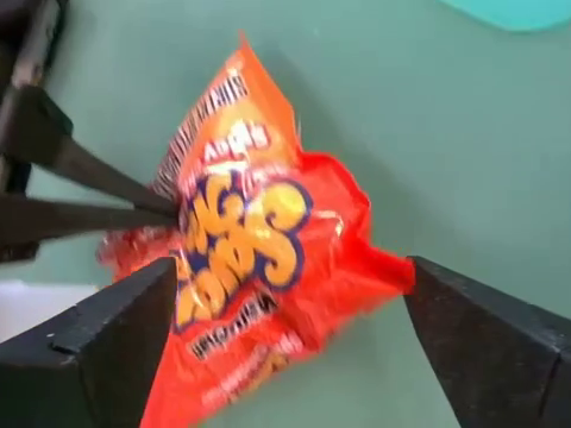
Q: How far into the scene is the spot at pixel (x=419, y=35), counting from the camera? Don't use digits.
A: one hundred forty-eight millimetres
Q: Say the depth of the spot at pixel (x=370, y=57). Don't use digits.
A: one hundred fifty-eight millimetres
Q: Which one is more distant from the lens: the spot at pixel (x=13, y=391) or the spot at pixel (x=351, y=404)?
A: the spot at pixel (x=351, y=404)
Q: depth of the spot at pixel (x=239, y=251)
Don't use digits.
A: one hundred forty-five millimetres
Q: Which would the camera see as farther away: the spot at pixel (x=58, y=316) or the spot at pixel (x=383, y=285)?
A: the spot at pixel (x=383, y=285)
